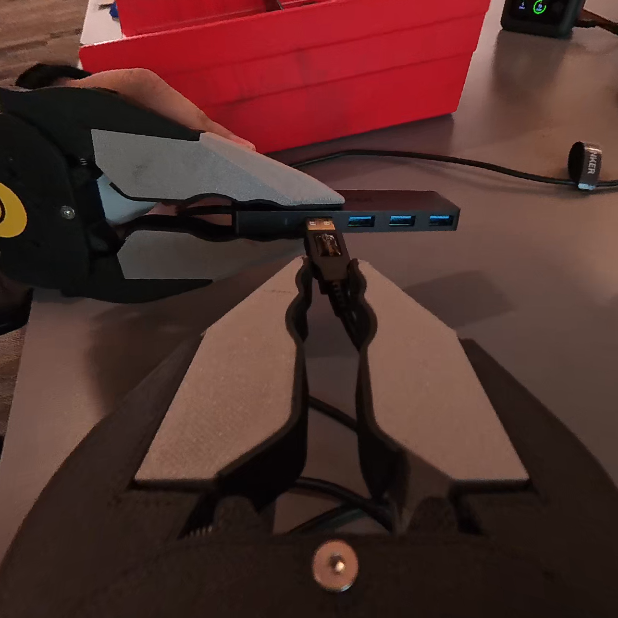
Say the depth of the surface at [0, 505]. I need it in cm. About 19.1 centimeters.
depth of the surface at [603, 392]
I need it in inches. Close to 7.1 inches.
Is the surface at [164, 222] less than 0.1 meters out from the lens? nope
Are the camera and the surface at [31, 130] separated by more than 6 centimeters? yep
